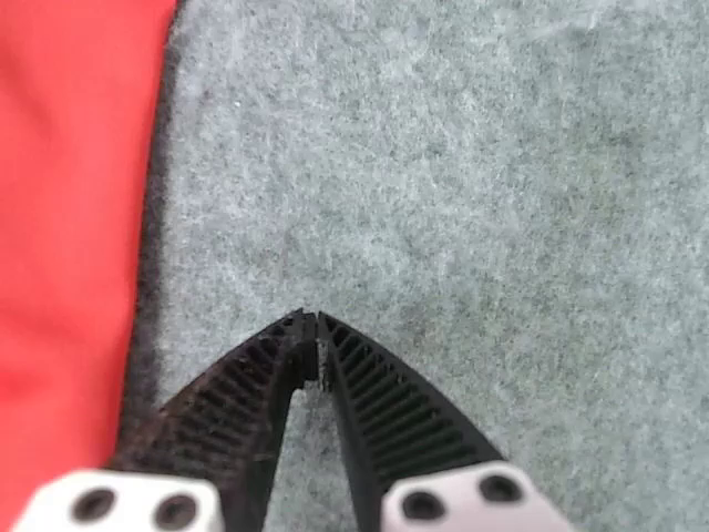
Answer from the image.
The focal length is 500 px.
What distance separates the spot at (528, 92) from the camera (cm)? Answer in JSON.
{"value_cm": 14.4}
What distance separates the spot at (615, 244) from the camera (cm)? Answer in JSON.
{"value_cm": 14.5}
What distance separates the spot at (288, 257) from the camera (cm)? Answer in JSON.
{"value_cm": 13.5}
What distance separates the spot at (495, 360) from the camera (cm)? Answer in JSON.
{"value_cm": 14.0}
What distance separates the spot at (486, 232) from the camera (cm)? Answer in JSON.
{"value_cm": 14.1}
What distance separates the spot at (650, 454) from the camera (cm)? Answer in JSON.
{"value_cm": 14.4}
